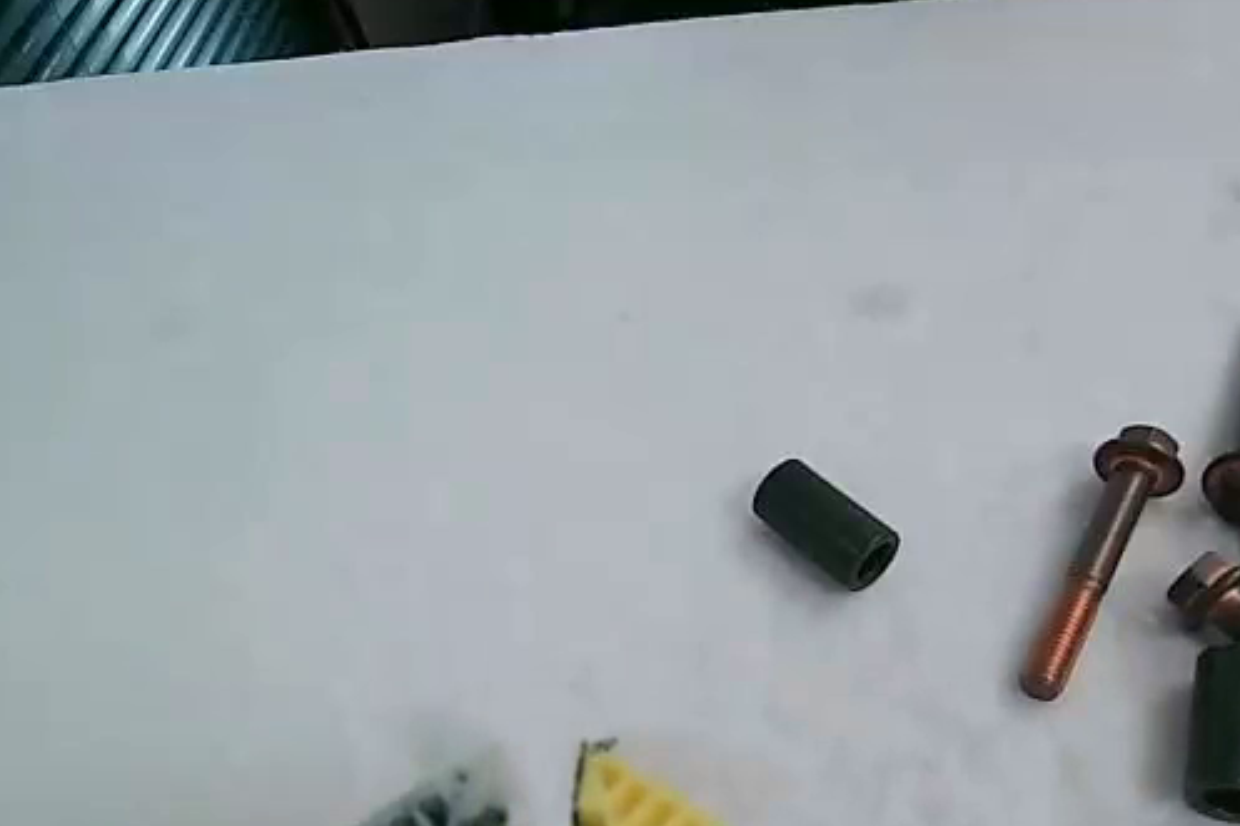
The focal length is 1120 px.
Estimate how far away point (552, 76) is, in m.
0.456
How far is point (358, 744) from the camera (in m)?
0.282
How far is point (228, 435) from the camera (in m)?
0.360
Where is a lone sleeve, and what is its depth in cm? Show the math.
Pixel: (824, 525)
Edges: (761, 480), (882, 572)
Apparent size = sqrt((882 - 761)**2 + (572 - 480)**2) = 152 px
True size ~ 3.9 cm
Distance = focal length * true size / apparent size = 1120 * 3.9 / 152 = 28.7 cm
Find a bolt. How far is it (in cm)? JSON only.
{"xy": [1094, 565], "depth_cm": 26.9}
